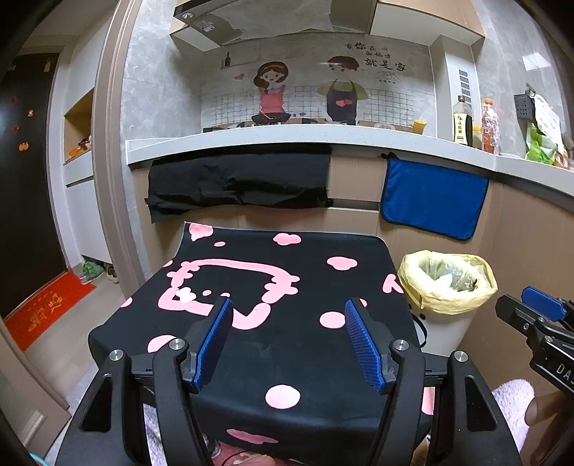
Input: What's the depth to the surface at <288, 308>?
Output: The surface at <288, 308> is at a depth of 39.5 cm.
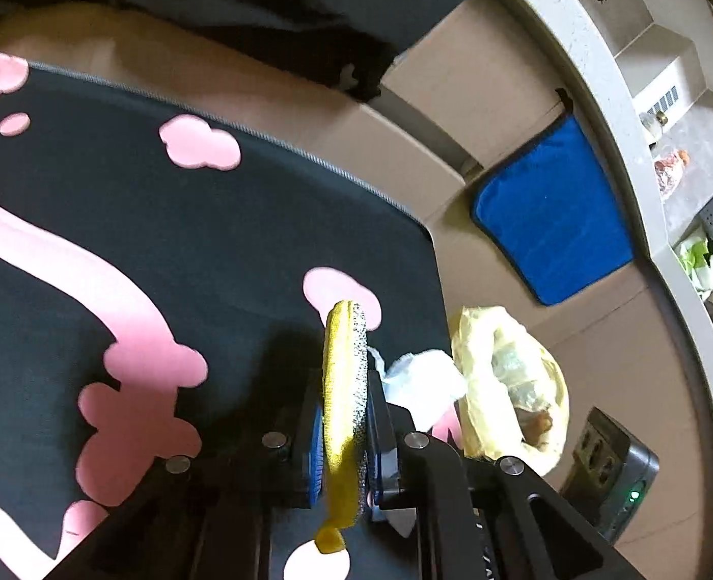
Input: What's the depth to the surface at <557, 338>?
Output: The surface at <557, 338> is at a depth of 55.2 cm.
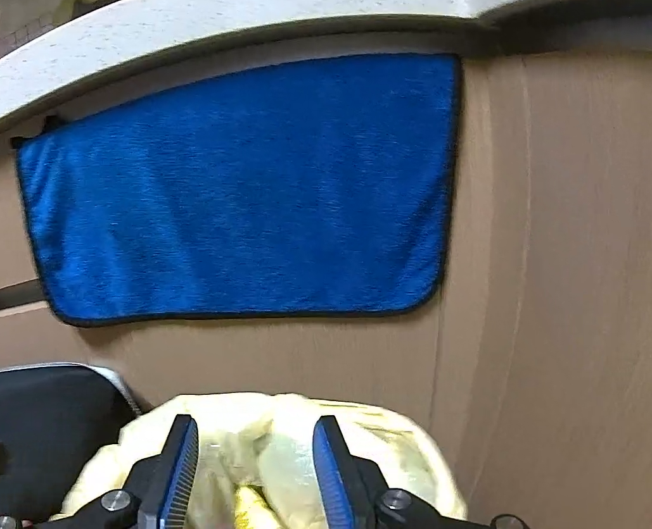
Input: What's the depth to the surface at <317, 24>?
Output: The surface at <317, 24> is at a depth of 25.0 cm.
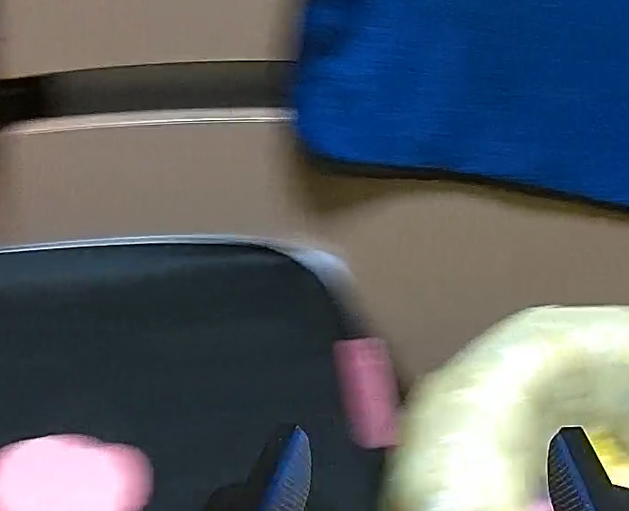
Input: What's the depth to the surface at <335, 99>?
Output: The surface at <335, 99> is at a depth of 26.2 cm.
